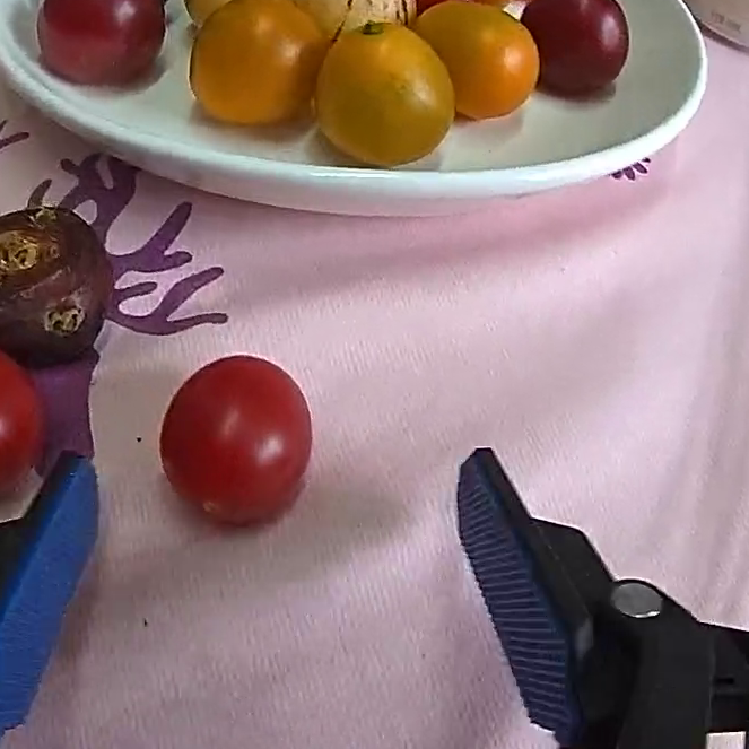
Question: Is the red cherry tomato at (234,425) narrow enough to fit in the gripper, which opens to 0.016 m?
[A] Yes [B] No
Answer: [B] No

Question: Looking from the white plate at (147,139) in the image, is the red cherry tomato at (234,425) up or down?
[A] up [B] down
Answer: [B] down

